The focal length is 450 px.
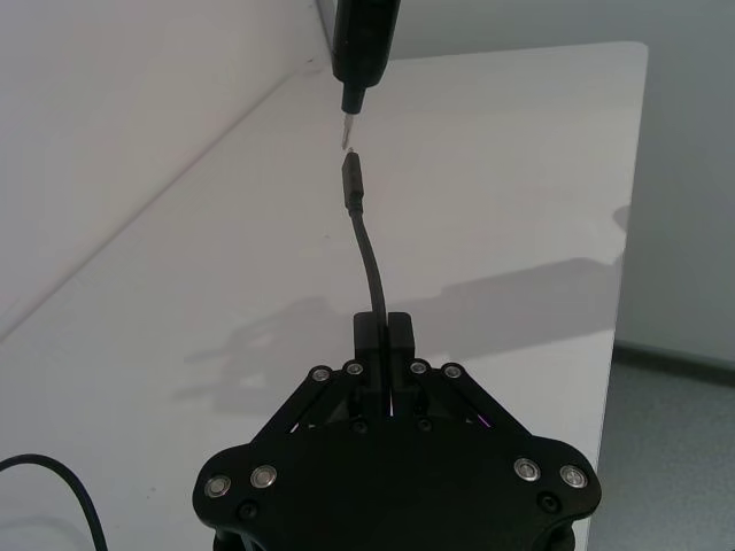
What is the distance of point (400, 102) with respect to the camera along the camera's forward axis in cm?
68.2

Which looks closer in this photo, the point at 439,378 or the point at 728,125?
the point at 439,378

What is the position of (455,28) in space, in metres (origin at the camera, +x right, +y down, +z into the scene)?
(0.162, -0.455, 0.817)

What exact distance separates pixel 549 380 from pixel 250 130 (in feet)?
2.073

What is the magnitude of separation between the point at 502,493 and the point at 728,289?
110.2 cm

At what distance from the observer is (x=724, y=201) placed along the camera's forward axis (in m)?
0.825

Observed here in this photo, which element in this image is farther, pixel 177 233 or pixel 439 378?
pixel 177 233

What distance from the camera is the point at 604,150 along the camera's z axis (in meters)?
0.477

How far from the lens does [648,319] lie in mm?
1062

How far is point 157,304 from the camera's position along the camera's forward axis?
0.436m

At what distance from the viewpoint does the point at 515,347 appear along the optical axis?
322mm

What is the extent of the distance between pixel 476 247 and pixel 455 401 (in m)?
0.288

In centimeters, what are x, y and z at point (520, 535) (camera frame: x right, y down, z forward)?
(3.0, 5.1, 8.8)

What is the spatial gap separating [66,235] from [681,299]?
114.4cm

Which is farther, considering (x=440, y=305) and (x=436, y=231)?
(x=436, y=231)

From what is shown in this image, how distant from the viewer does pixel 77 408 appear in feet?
1.151

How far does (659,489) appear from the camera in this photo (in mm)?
934
